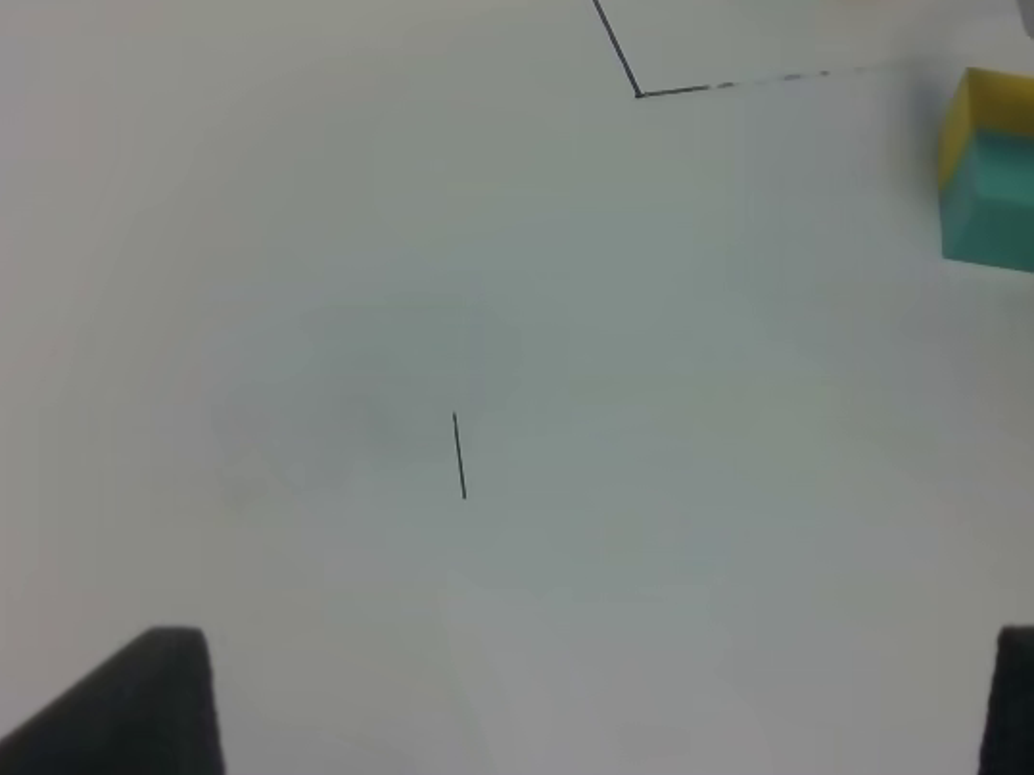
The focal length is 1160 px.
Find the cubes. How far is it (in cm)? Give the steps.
Location: (1006, 202)
Endpoints: (1006, 73), (1006, 267)
Size in pixels = 267 − 73 = 194 px
Physical size ≈ 8.5 cm
Distance = focal length × physical size ÷ size in pixels = 1160 × 8.5 ÷ 194 = 50.8 cm
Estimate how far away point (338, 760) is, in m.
0.35
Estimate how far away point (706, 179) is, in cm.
51.0
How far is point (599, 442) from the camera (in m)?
0.43
